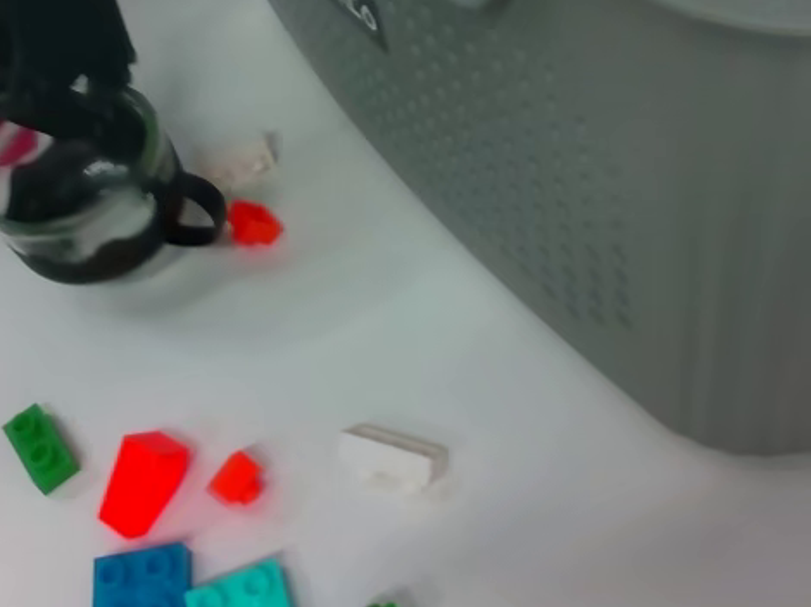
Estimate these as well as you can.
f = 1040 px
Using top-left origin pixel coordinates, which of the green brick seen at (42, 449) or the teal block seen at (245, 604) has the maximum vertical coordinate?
the teal block
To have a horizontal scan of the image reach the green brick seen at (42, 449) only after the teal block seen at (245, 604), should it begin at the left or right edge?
right
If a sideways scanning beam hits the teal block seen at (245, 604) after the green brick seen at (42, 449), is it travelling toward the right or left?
right
